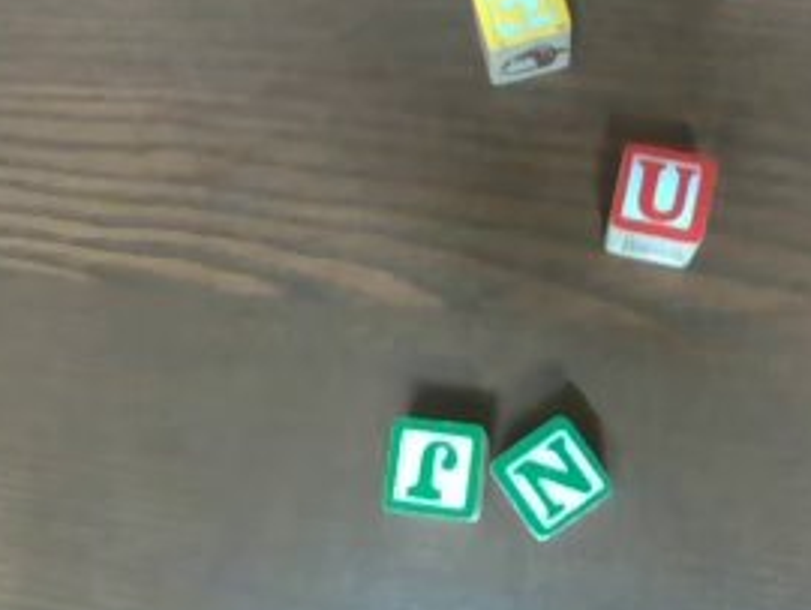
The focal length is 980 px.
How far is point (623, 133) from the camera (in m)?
0.359
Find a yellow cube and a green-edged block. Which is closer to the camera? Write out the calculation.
Yellow cube: pixel (524, 16), depth ≈ 34.2 cm
Green-edged block: pixel (551, 473), depth ≈ 30.9 cm
Comparison: 30.9 < 34.2
Closer: green-edged block
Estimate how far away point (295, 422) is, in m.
0.355
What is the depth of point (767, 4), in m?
0.361
